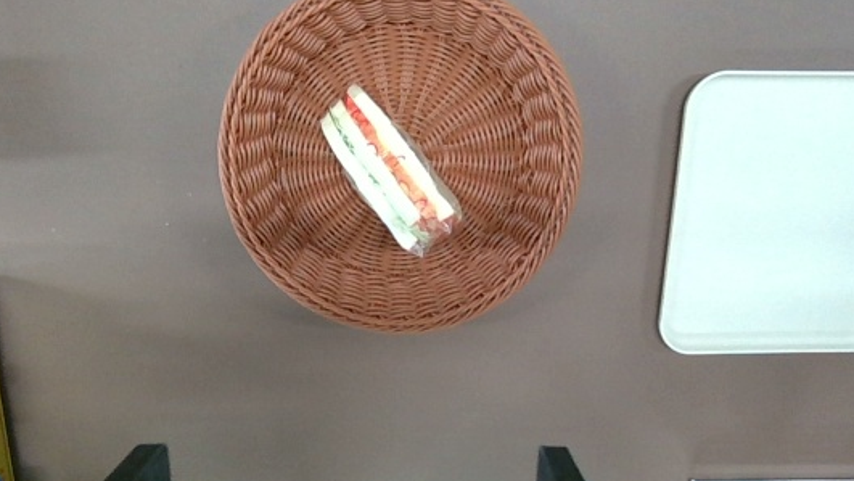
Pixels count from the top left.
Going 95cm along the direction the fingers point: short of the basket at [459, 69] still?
no
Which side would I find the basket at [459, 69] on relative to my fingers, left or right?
right
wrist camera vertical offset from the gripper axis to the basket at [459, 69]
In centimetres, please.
up 14.6cm
